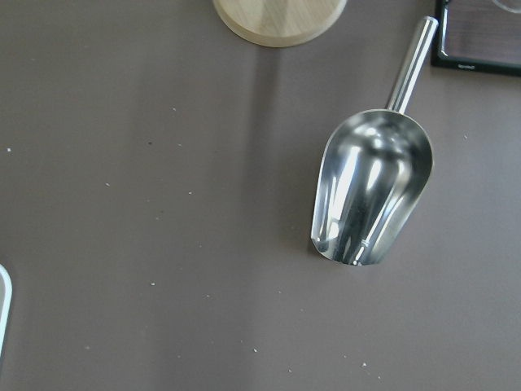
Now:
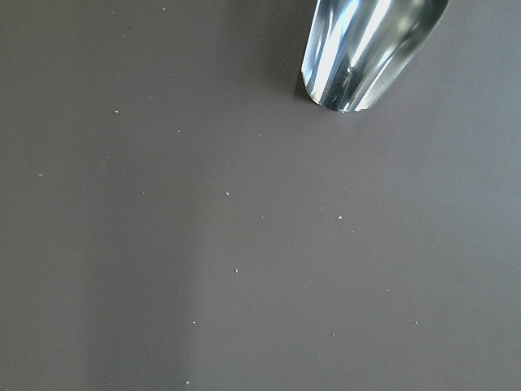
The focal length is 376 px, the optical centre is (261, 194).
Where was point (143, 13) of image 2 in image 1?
[173, 198]
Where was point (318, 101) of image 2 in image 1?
[330, 257]
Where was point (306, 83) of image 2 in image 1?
[317, 242]
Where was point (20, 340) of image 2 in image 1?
out of view
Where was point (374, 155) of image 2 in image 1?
[388, 300]
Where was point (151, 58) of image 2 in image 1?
[181, 234]
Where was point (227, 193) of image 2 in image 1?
[255, 350]
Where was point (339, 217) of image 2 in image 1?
[364, 364]
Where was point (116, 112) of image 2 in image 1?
[153, 284]
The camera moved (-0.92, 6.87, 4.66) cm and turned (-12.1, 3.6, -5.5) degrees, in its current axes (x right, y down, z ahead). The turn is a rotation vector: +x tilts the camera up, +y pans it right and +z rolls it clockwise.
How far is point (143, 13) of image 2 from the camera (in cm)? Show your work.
Same point in image 1: (173, 198)
Lens distortion: small
With the camera's turn undone = (173, 198) rotated by (12.1, -3.6, 5.5) degrees = (149, 107)
Disparity in y = 107 - 13 = 94 px
Pixels from centre = 107 - 194 = -87 px
Depth = (focal length × move down - pixels from centre × move ahead) / disparity = (376 × 6.87 - (-87) × 4.66) / 94 = (2583.12 - (-405.42)) / 94 = 2988.54 / 94 = 31.8 cm
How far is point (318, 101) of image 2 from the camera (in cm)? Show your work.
Same point in image 1: (330, 257)
Lens distortion: small
With the camera's turn undone = (330, 257) rotated by (12.1, -3.6, 5.5) degrees = (303, 182)
Disparity in y = 182 - 101 = 81 px
Pixels from centre = 182 - 194 = -12 px
Depth = (focal length × move down - pixels from centre × move ahead) / disparity = (376 × 6.87 - (-12) × 4.66) / 81 = (2583.12 - (-55.92)) / 81 = 2639.04 / 81 = 32.6 cm
